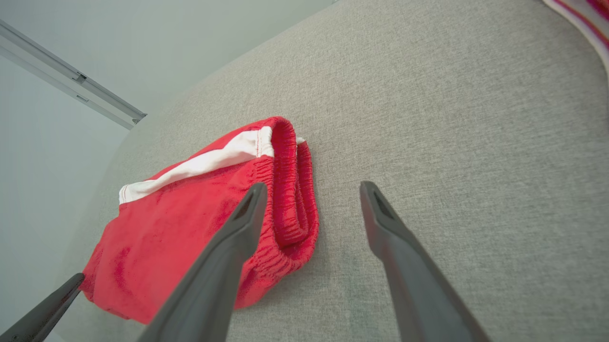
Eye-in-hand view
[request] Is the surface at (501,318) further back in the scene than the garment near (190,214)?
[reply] no
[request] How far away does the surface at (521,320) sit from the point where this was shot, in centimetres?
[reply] 10.7 centimetres
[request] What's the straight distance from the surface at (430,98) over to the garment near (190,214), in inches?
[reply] 9.4 inches
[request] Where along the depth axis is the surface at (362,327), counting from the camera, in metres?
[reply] 0.141 metres
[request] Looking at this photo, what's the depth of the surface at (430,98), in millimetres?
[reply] 173 millimetres
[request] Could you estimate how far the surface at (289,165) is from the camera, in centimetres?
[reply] 17.9 centimetres
